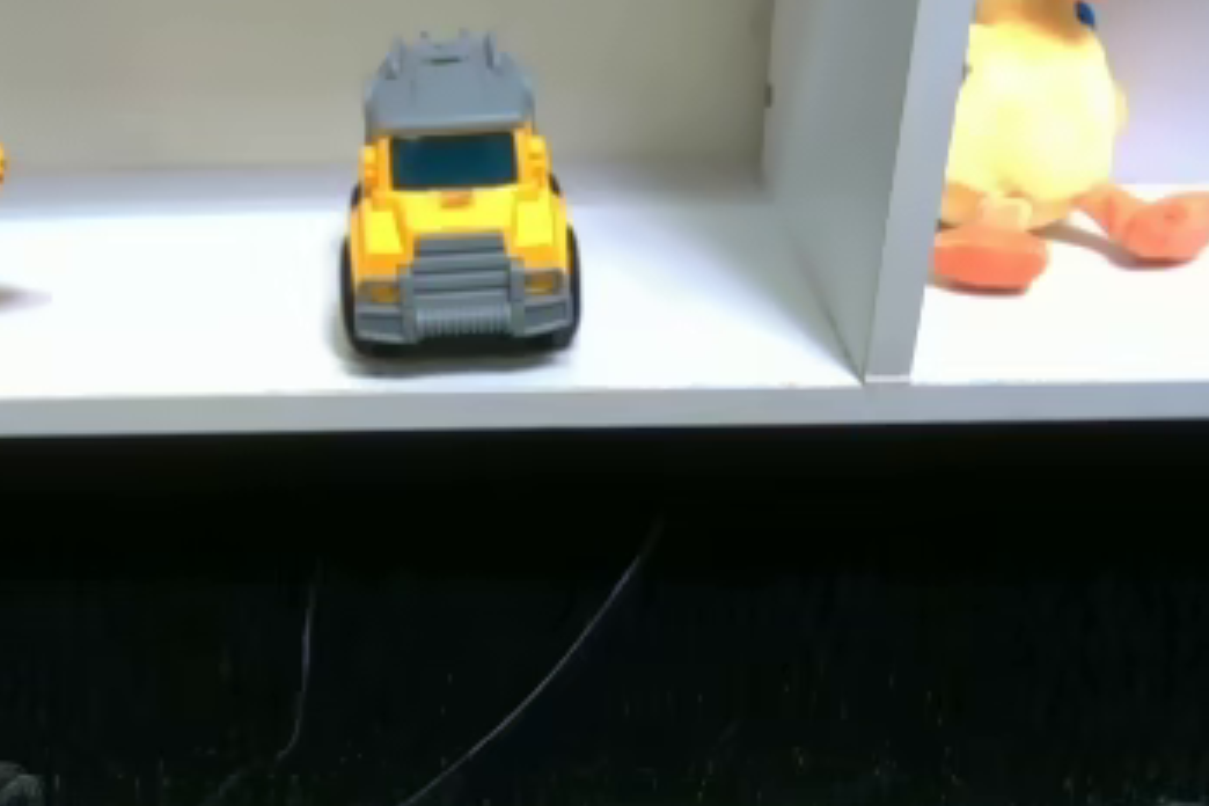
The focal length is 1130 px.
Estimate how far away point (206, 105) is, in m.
0.45
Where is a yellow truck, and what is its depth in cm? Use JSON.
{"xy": [463, 269], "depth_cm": 28.2}
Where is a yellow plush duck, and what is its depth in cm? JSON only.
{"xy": [1043, 95], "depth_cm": 33.3}
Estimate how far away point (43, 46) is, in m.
0.43
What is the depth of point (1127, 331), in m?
0.31
